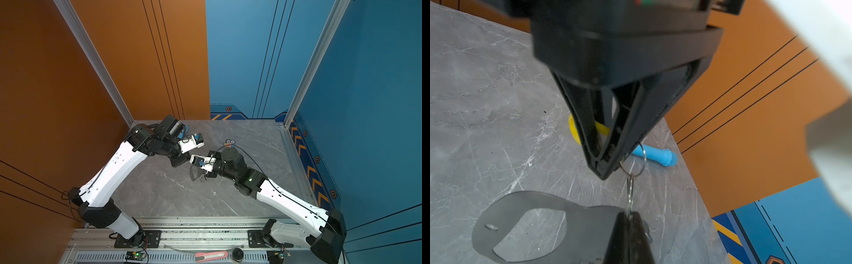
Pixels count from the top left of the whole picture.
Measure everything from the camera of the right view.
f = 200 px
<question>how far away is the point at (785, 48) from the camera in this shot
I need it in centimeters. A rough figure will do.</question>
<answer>I'd say 51 centimeters.</answer>
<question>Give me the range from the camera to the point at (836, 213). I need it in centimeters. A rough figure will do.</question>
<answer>46 centimeters or so.</answer>
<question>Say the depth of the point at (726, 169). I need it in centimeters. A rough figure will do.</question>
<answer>The point at (726, 169) sits about 62 centimeters away.</answer>
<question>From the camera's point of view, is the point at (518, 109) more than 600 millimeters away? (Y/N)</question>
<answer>N</answer>
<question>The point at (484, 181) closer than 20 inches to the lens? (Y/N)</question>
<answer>Y</answer>
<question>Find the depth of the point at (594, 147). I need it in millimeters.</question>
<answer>That's 109 millimeters.</answer>
